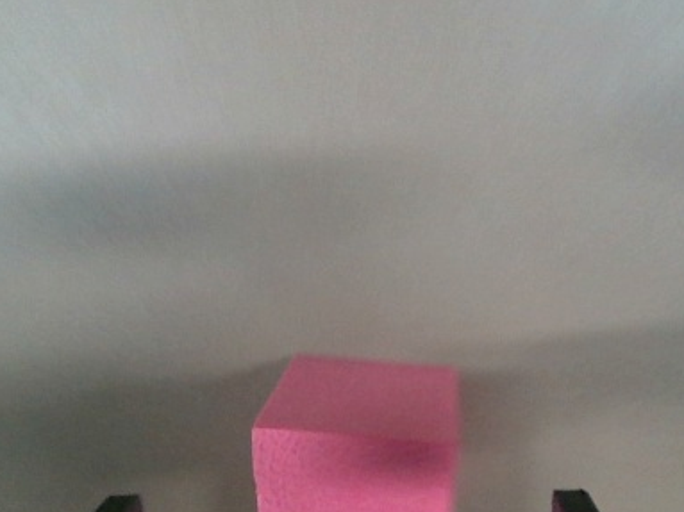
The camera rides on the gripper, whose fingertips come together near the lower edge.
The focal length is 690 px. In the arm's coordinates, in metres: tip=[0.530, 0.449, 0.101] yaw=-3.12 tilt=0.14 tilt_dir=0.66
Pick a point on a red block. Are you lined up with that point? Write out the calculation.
Red block: pixel (356, 489)
Where the gripper would land: (374, 426)
Error right in the picture ≈ -0.005 m
Error up in the picture ≈ -0.017 m
Picture right, in the arm's axes = (cos(yaw), sin(yaw)) = (cos(-3.12), sin(-3.12)) = (-1.000, -0.022)
Picture up, in the arm's axes = (-sin(yaw), cos(yaw)) = (0.022, -1.000)
Move = error right · picture right + error up · picture up = -0.005 · (-1.000, -0.022) + (-0.017) · (0.022, -1.000) = (0.005, 0.017) m
Goal = tip + move = (0.530, 0.449) + (0.005, 0.017) = (0.535, 0.466) m
Length of the move = √(0.005² + 0.017²) = 0.018 m
Lined up (within 0.02 m)? 0.018 < 0.02, so yes
